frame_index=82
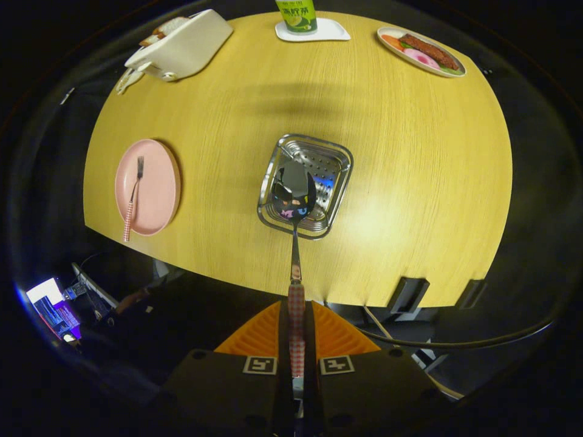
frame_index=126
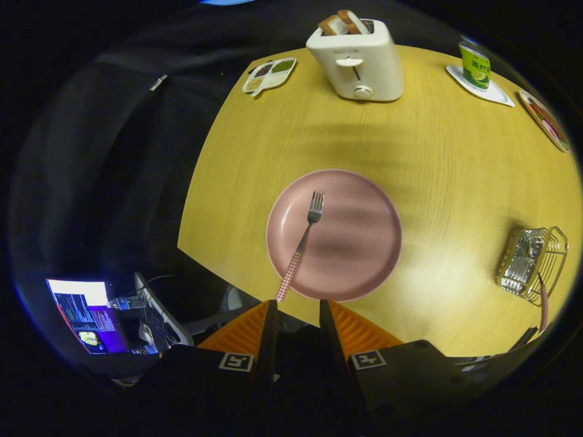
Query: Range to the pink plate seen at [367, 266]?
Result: The depth at the pink plate seen at [367, 266] is 26.0 cm.
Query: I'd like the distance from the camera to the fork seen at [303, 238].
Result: The photo places the fork seen at [303, 238] at a depth of 31.2 cm.
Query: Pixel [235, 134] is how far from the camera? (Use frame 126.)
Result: Seen from the camera, pixel [235, 134] lies at a depth of 44.7 cm.
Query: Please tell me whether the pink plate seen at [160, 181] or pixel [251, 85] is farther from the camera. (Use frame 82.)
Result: Of the pink plate seen at [160, 181] and pixel [251, 85], the camera is farther from the pink plate seen at [160, 181].
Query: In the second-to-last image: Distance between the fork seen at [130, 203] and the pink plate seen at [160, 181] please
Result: As the crow flies, the fork seen at [130, 203] to the pink plate seen at [160, 181] is 11.3 cm.
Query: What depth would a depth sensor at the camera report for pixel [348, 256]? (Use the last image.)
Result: Pixel [348, 256] sits 27.8 cm from the camera.
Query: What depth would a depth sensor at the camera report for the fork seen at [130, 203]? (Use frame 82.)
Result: The range from the camera to the fork seen at [130, 203] is 32.7 cm.
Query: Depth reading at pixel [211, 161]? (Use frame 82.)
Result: The z-distance from the camera to pixel [211, 161] is 29.3 cm.
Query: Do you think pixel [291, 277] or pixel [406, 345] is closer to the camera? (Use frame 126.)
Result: Looking at pixel [291, 277] and pixel [406, 345], what sits nearer the lens is pixel [406, 345].
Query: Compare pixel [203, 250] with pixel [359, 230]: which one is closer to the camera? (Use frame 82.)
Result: Of pixel [203, 250] and pixel [359, 230], nearest the camera position is pixel [359, 230].
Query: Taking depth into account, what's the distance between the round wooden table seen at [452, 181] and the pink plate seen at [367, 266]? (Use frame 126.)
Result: Between the round wooden table seen at [452, 181] and the pink plate seen at [367, 266], the distance is 19.4 cm.
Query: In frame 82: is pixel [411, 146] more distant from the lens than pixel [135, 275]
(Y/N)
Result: N
